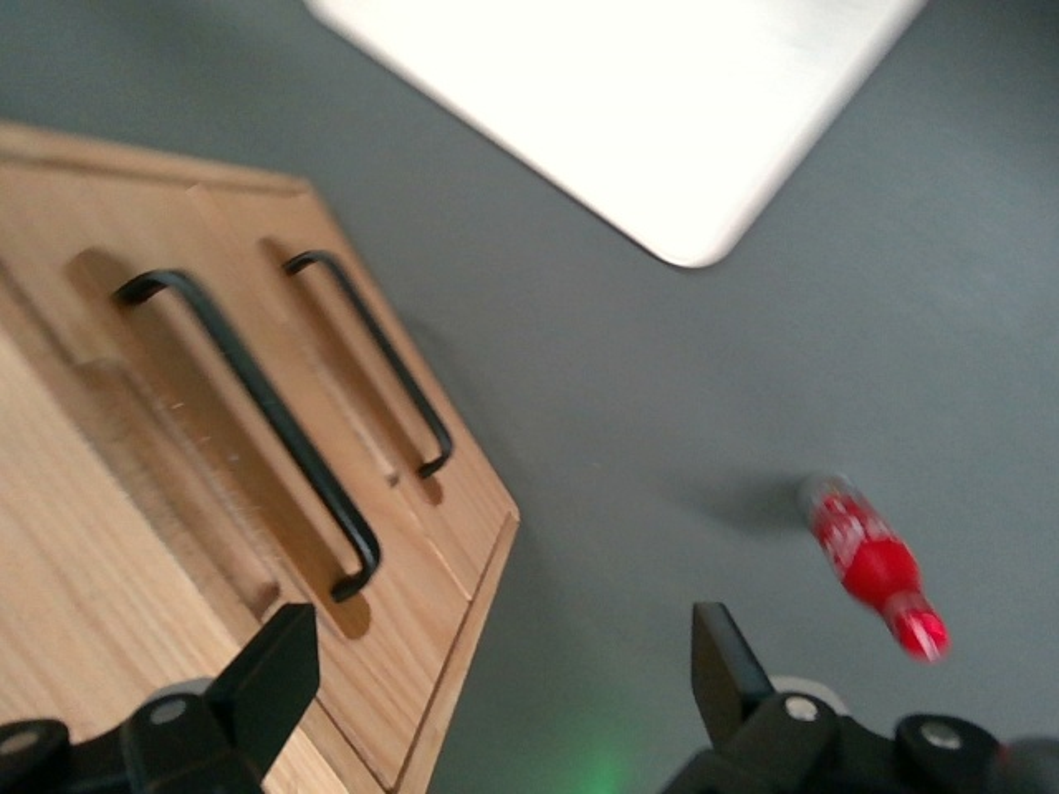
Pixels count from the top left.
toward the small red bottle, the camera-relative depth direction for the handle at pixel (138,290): farther
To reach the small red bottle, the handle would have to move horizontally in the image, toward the right.
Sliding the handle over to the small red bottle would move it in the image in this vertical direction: down.
